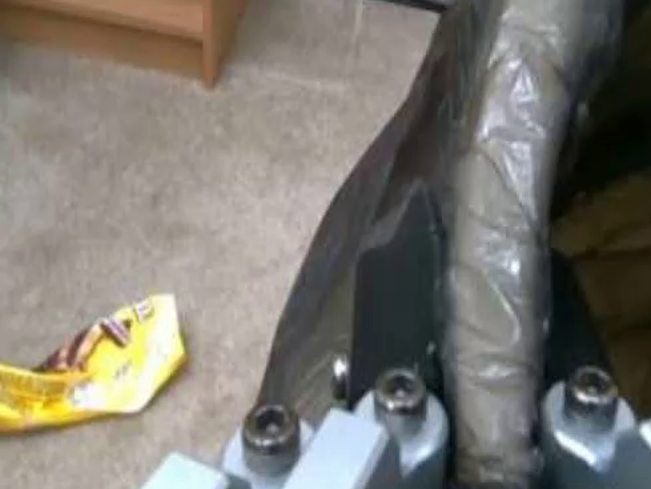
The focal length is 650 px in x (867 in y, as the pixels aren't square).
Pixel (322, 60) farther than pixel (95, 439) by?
Approx. 15.8 inches.

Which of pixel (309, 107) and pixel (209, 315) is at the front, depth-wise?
Pixel (209, 315).

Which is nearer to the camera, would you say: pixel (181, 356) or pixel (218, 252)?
Pixel (181, 356).

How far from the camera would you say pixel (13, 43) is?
Approx. 37.1 inches.

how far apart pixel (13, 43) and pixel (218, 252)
Approx. 16.8 inches.

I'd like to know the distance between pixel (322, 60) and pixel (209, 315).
Approx. 16.7 inches.

